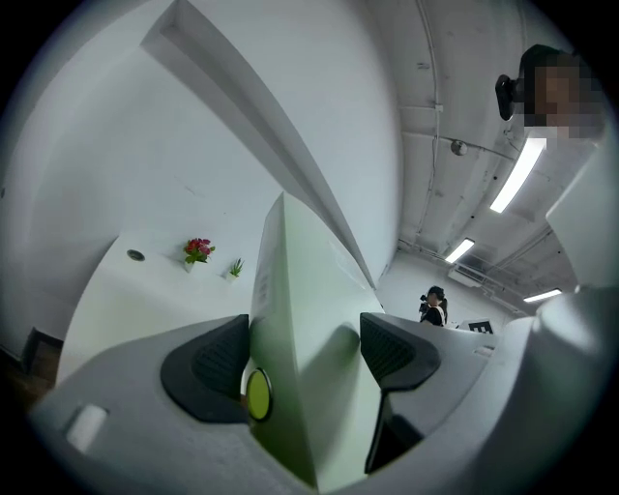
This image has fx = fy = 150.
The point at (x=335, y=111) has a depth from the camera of 64.3 centimeters.
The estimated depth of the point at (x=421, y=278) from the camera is 396.9 centimeters.
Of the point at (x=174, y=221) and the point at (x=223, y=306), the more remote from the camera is the point at (x=223, y=306).
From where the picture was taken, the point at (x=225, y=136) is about 48.8 centimeters away.
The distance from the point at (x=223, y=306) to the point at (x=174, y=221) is 50.0 centimeters.
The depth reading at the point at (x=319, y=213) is 113.8 centimeters.
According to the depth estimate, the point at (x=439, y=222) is 273.9 centimeters from the camera.
